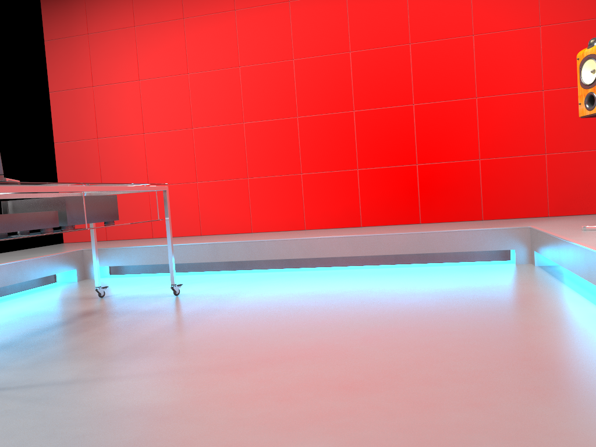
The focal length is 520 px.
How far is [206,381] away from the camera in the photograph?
1627 mm

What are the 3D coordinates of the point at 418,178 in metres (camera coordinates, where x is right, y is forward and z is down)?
(1.02, 4.34, -0.37)

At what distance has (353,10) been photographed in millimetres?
4366

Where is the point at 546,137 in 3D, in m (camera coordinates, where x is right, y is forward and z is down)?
(1.97, 4.09, -0.68)

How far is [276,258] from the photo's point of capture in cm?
384

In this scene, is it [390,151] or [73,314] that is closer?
[73,314]

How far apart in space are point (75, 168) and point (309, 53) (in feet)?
8.39

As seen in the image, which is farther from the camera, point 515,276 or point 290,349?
point 515,276

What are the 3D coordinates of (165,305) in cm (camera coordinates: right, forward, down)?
(-75, 291, 46)

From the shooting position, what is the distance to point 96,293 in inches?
138

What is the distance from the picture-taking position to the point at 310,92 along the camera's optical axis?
14.8 feet

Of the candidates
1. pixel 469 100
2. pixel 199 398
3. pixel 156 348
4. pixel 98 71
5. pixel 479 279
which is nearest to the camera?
pixel 199 398

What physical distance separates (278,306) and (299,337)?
2.04 feet

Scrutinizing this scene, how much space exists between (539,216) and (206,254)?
2.67 metres

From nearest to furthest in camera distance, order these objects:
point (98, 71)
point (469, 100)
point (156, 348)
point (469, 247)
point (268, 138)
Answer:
point (156, 348)
point (469, 247)
point (469, 100)
point (268, 138)
point (98, 71)

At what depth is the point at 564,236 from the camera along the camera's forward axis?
2.68 m

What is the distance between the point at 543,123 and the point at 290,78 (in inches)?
83.4

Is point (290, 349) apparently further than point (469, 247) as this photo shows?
No

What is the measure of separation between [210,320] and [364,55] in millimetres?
2869

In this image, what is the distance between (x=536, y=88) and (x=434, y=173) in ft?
3.34

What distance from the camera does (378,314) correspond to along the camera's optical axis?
2.34 metres

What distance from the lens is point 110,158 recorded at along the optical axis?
16.4 ft

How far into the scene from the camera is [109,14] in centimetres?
489
